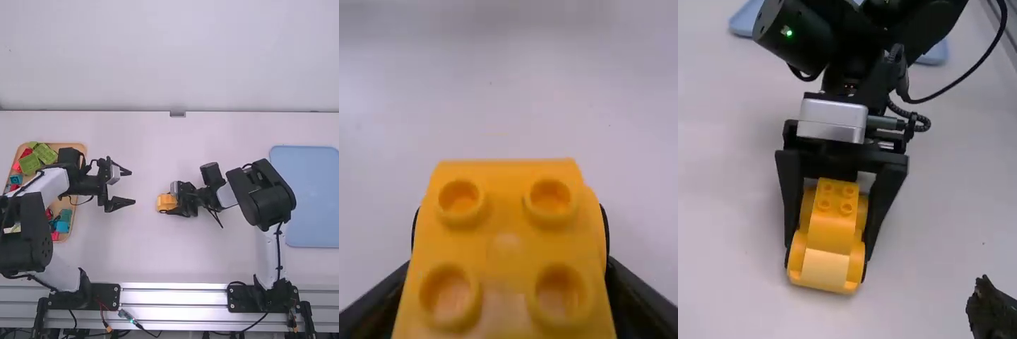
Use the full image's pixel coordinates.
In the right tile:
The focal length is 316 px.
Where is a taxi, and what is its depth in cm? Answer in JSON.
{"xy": [826, 235], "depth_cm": 23.0}
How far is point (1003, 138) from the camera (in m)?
0.389
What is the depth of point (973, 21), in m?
0.654
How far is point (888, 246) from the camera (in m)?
0.277
